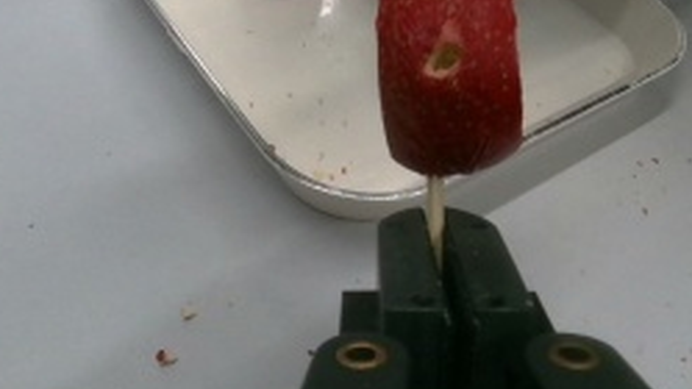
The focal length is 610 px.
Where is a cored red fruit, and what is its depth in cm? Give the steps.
Position in the image: (448, 70)
Opposite edges: (378, 75), (519, 64)
Apparent size = √((519 - 378)² + (75 - 64)²) = 141 px
Physical size ≈ 1.9 cm
Depth = focal length · physical size / apparent size = 610 · 1.9 / 141 = 8.2 cm
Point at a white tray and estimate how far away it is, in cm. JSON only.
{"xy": [276, 43], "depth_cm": 18.9}
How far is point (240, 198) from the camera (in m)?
0.16
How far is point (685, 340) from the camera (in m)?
0.15
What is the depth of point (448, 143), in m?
0.09
